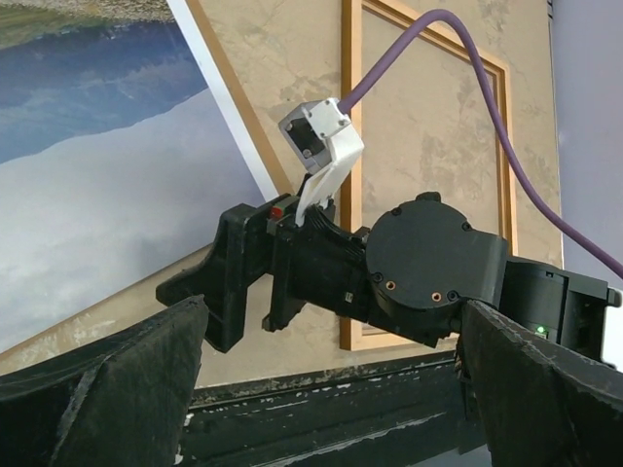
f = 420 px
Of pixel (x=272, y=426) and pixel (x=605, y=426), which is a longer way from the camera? Pixel (x=272, y=426)
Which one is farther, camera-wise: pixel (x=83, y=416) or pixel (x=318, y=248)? Pixel (x=318, y=248)
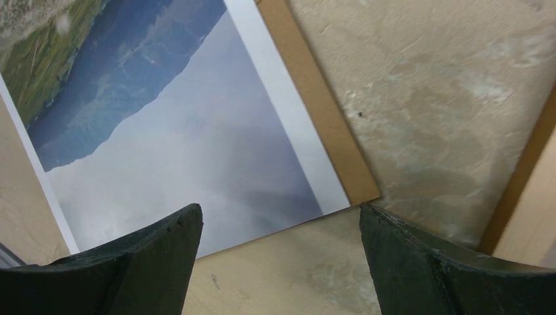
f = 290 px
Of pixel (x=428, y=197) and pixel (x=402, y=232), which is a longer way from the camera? Pixel (x=428, y=197)
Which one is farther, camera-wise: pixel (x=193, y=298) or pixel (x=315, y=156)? Pixel (x=193, y=298)
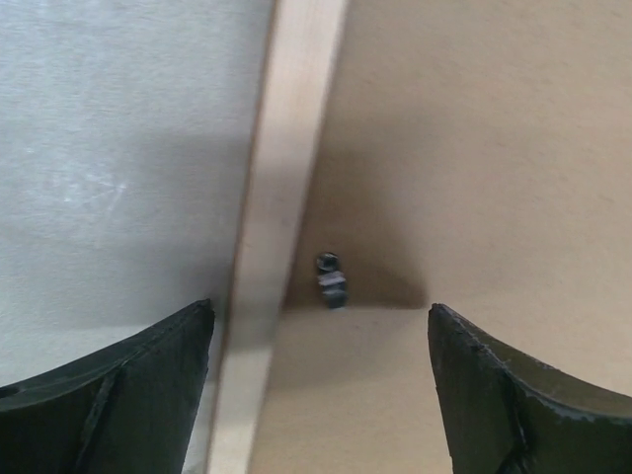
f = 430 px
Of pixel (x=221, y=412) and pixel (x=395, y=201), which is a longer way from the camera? Pixel (x=221, y=412)
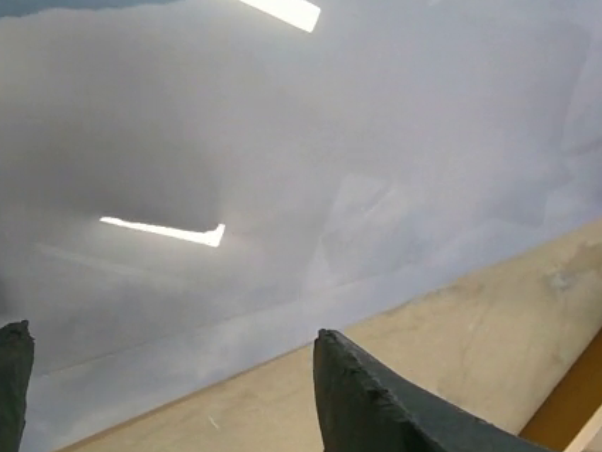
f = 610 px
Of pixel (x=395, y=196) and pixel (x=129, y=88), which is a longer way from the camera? Pixel (x=395, y=196)
